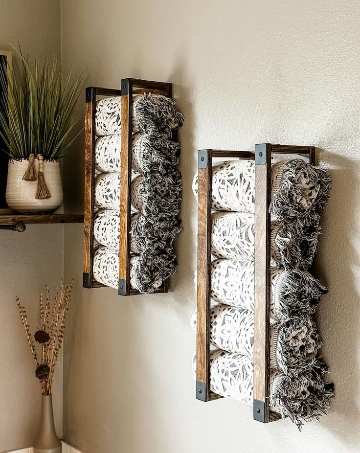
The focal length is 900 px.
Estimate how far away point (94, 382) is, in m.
2.894
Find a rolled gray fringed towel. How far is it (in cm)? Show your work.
Location: (281, 386)
Edges: (192, 366), (330, 401)
Size in the image = sqrt((330 - 192)^2 + (401 - 366)^2) = 142 px
Actual size: about 31.4 cm
Distance = focal length * actual size / size in the image = 900 * 31.4 / 142 = 199.0 cm
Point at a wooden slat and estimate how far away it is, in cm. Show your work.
Location: (261, 283)
Edges: (265, 421), (267, 144)
Size in the image = sqrt((267 - 265)^2 + (421 - 144)^2) = 277 px
Actual size: about 60.2 cm
Distance = focal length * actual size / size in the image = 900 * 60.2 / 277 = 195.6 cm
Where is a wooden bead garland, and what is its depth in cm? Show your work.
Location: (41, 181)
Edges: (39, 154), (43, 199)
Size in the image = sqrt((43 - 39)^2 + (199 - 154)^2) = 45 px
Actual size: about 13.8 cm
Distance = focal length * actual size / size in the image = 900 * 13.8 / 45 = 276.0 cm
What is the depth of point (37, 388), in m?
3.028
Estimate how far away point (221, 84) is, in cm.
229.2
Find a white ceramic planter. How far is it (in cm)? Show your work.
Location: (30, 188)
Edges: (6, 187), (62, 188)
Size in the image = sqrt((62 - 6)^2 + (188 - 187)^2) = 56 px
Actual size: about 17.2 cm
Distance = focal length * actual size / size in the image = 900 * 17.2 / 56 = 276.4 cm
